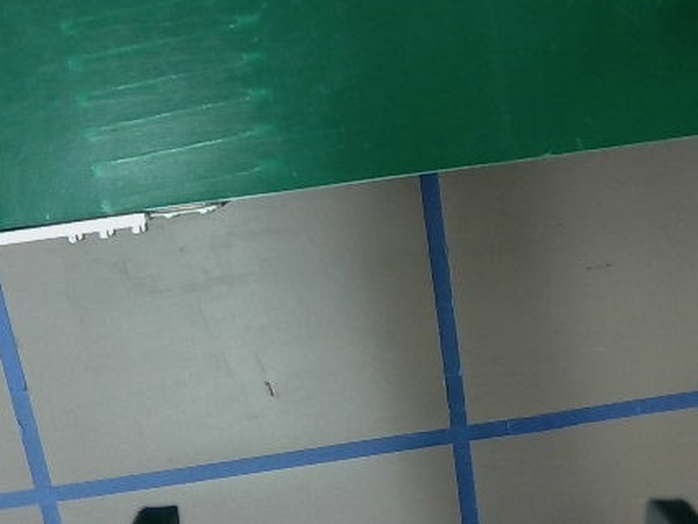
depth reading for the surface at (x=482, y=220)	40.8 cm
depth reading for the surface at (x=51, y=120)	32.2 cm
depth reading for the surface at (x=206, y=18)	31.4 cm
